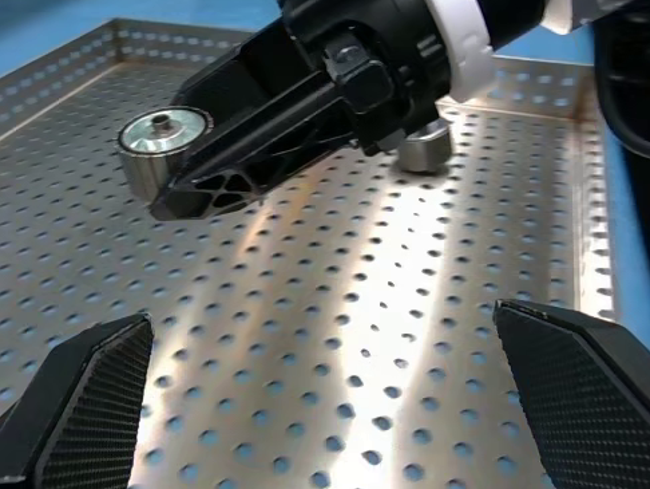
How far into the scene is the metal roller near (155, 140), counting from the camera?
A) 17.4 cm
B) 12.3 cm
A) 17.4 cm
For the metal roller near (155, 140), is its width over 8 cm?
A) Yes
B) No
B) No
